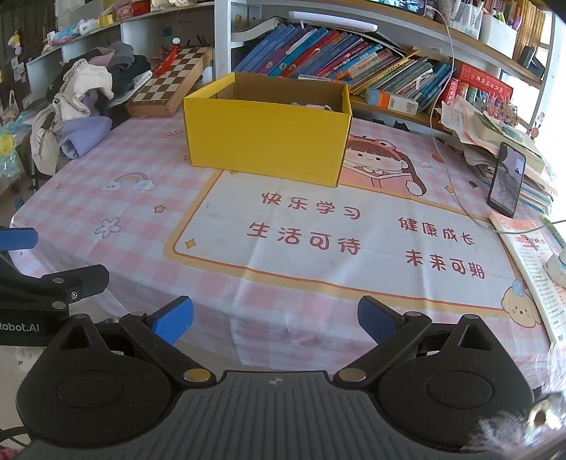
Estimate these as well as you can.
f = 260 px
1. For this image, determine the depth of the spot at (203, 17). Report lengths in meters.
It's 0.724 m away.
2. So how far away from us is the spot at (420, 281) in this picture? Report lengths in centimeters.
The depth is 27.2 cm.
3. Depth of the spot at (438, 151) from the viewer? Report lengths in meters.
I'd say 0.540 m.
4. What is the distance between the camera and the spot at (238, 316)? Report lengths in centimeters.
I'd say 23.9 cm.
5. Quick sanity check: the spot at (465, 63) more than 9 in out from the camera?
yes
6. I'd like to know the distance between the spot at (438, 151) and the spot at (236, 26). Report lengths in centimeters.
It comes to 70.1 cm.
